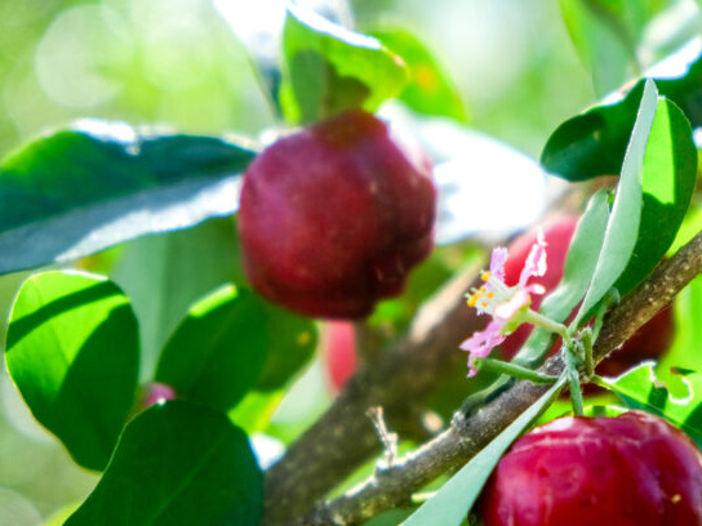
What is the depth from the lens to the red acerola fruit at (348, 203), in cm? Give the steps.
Edges: (350, 110), (350, 322)
Physical size across the view ≈ 2.3 cm
Apparent size = 322 - 110 = 212 px
Focal length ≈ 4130 px
Depth = focal length · physical size / apparent size = 4130 · 2.3 / 212 = 44.8 cm
